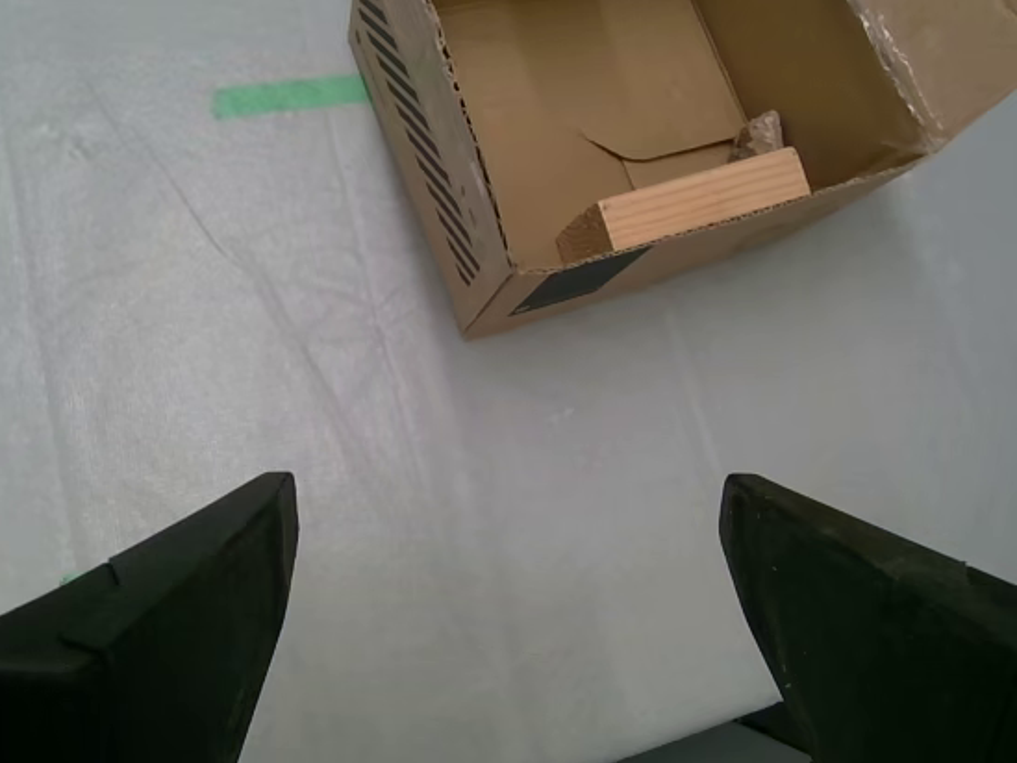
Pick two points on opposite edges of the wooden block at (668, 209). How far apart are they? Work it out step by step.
True size ≈ 12.4 cm
Edges: (558, 240), (802, 172)
Size in the image = √((802 − 558)² + (240 − 172)²) = 253 px
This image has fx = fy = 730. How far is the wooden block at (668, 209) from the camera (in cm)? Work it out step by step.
Distance from the camera = focal length × true size / size in the image = 730 × 12.4 / 253 = 35.8 cm
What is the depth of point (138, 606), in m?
0.064
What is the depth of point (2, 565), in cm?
30.7
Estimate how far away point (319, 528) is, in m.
0.339
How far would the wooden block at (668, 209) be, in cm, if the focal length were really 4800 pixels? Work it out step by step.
Distance from the camera = focal length × true size / size in the image = 4800 × 12.4 / 253 = 235.3 cm
